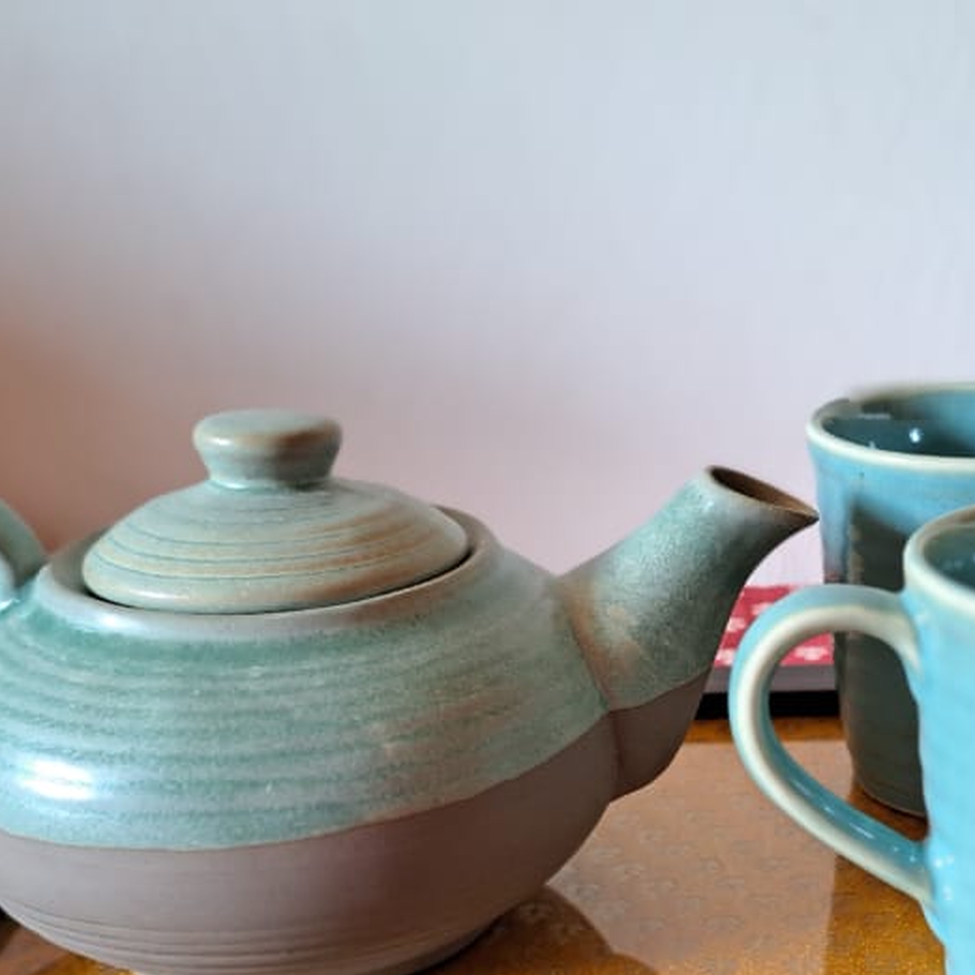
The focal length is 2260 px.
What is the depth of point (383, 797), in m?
0.46
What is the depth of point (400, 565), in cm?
48.7
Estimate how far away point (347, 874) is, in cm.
46.7
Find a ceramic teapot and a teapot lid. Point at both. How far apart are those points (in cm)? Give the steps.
Ceramic teapot: pixel (278, 707), depth ≈ 46.1 cm
Teapot lid: pixel (269, 529), depth ≈ 48.2 cm
Difference across the image ≈ 3.8 cm
Depth difference = 48.2 - 46.1 = 2.1 cm
Distance = sqrt(difference across the image^2 + depth difference^2) = sqrt(3.8^2 + 2.1^2) = 4.3 cm
